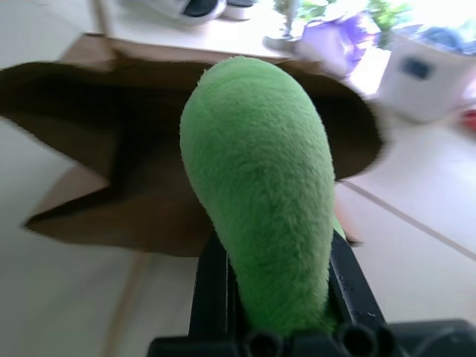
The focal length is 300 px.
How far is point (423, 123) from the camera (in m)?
0.388
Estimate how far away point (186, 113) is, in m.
0.068
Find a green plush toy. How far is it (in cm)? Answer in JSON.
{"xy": [255, 146], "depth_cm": 5.7}
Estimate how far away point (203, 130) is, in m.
0.062
